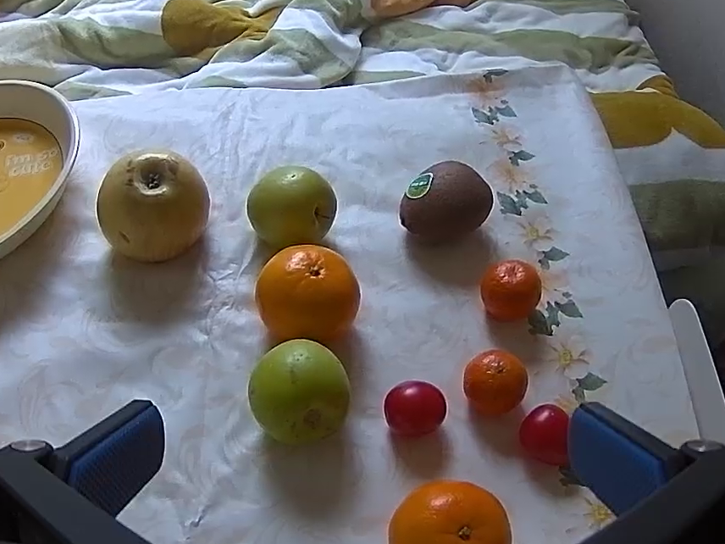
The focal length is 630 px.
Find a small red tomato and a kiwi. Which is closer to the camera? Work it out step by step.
Small red tomato: at (414, 408), depth ≈ 31.5 cm
Kiwi: at (447, 201), depth ≈ 38.7 cm
Comparison: 31.5 < 38.7
Answer: small red tomato
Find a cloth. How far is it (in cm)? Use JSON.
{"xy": [42, 342], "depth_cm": 34.1}
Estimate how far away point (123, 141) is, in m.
0.45
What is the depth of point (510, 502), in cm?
30.7
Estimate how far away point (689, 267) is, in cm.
65.8
